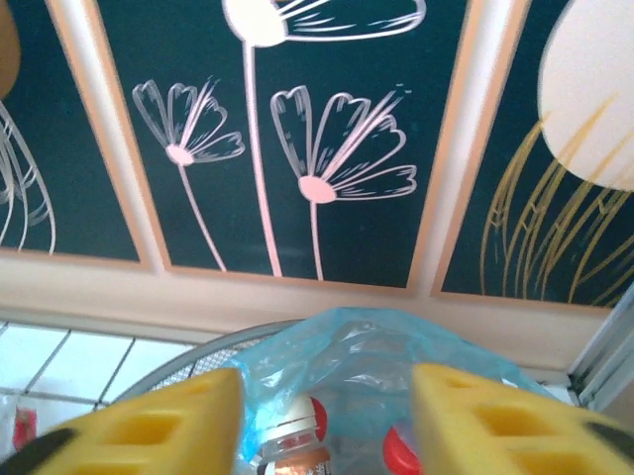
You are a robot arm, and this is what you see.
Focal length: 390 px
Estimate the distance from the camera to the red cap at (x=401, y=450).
0.210 meters
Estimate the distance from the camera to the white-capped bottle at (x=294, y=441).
0.191 meters
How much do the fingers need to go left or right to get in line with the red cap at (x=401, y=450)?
0.044 meters right
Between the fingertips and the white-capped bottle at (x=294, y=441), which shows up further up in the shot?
the fingertips
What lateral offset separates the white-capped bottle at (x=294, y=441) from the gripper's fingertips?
0.013 meters left
